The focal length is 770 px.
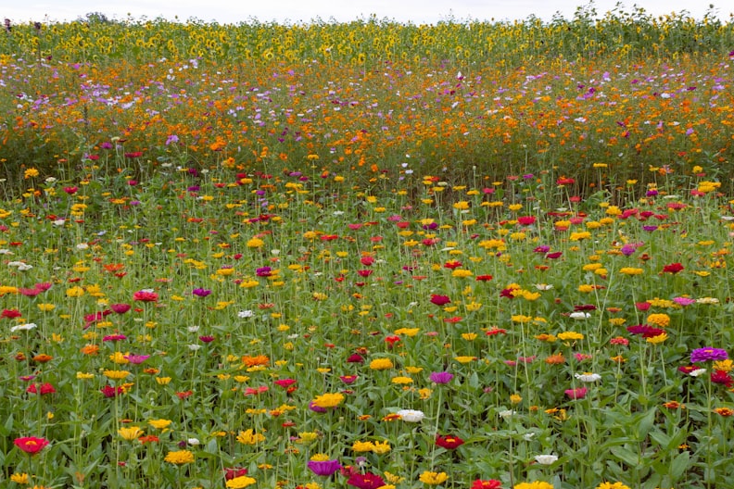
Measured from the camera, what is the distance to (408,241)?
515 centimetres

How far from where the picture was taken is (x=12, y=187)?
780 cm

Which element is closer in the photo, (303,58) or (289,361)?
(289,361)

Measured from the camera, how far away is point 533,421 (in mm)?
2663

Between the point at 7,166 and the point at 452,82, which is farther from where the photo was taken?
the point at 452,82

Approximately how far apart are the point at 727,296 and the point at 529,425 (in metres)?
1.56

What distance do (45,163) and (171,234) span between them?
2455 millimetres

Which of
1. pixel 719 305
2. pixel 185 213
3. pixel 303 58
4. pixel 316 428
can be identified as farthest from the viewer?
pixel 303 58

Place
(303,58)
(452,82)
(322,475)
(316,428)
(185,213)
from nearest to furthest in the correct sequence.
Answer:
(322,475), (316,428), (185,213), (452,82), (303,58)

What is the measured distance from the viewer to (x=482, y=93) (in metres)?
10.7

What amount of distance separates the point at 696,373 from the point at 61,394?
243 centimetres

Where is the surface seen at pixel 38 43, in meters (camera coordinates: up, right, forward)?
(3.91, -6.36, 14.71)

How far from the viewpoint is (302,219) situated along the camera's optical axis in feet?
20.4

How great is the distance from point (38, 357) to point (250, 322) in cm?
147

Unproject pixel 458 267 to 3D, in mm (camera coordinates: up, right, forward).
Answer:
(-122, 485, 4125)

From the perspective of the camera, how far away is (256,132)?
850cm

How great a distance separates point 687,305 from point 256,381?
195 centimetres

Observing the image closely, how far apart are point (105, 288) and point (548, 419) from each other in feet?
9.25

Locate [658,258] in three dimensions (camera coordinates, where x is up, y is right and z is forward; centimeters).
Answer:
(-8, 153, 412)

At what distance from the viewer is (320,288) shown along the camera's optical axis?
459cm

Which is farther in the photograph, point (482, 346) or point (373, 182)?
point (373, 182)

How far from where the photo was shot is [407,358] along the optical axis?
3.29 m

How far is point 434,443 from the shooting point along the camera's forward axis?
227 centimetres
